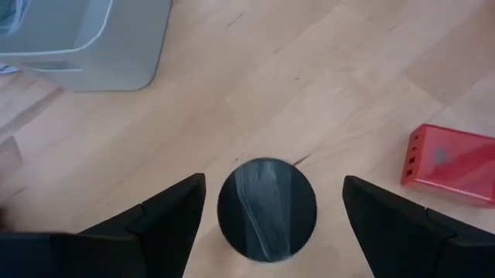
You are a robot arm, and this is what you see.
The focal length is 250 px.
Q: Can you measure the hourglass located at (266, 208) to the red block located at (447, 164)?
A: 14.1 centimetres
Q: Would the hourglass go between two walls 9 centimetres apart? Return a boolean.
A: true
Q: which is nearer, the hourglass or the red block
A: the hourglass
